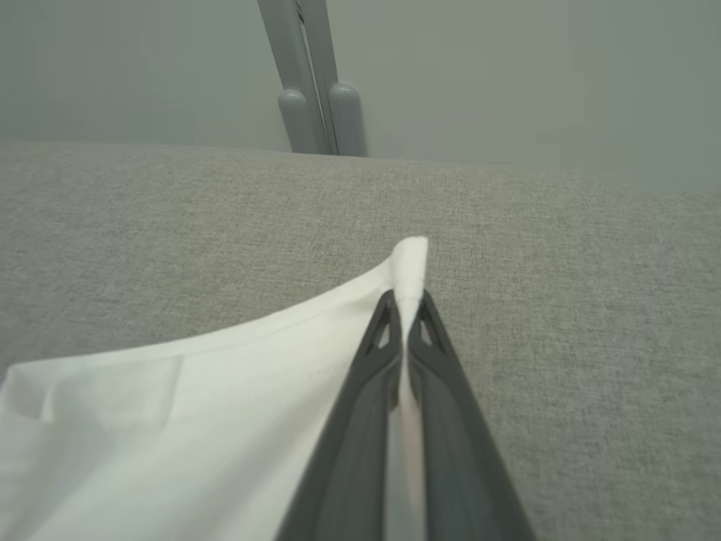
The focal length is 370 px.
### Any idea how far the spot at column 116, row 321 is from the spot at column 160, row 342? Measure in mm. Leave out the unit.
22

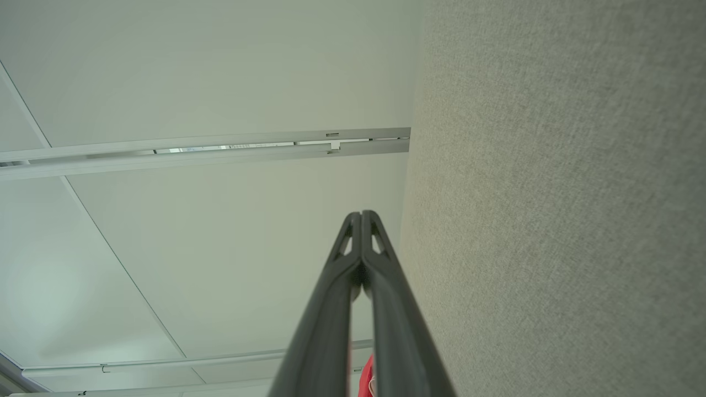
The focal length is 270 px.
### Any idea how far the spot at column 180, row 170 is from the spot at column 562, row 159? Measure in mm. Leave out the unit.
829

